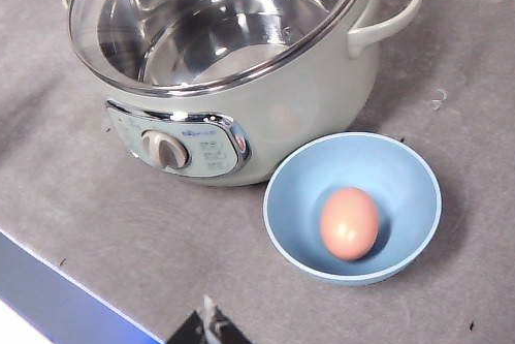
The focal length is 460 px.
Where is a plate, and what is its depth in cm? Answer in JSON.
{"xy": [292, 208], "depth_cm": 37.0}
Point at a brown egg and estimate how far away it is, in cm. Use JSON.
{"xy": [350, 223], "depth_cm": 34.0}
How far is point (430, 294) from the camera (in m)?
0.339
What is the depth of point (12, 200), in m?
0.500
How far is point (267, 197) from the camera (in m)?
0.348
